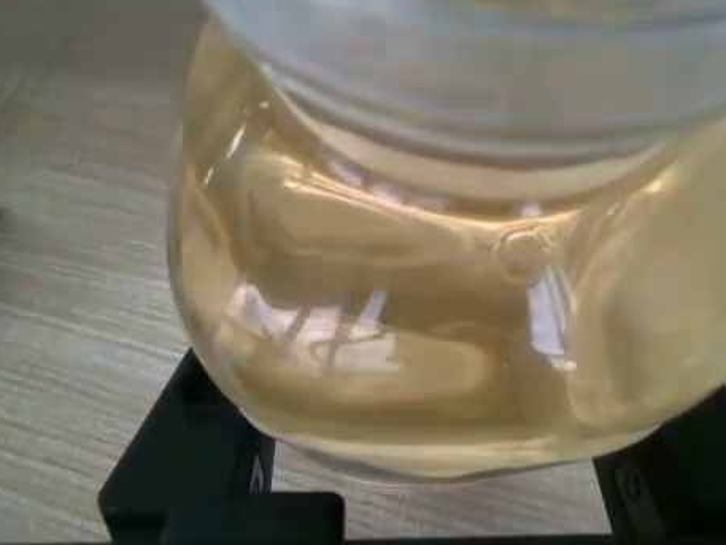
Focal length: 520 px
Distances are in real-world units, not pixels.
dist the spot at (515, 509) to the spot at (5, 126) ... 31.5 centimetres
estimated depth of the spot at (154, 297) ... 22.5 centimetres
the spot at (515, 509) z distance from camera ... 17.1 centimetres
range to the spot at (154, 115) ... 27.4 centimetres
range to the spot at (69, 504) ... 19.2 centimetres
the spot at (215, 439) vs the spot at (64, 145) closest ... The spot at (215, 439)
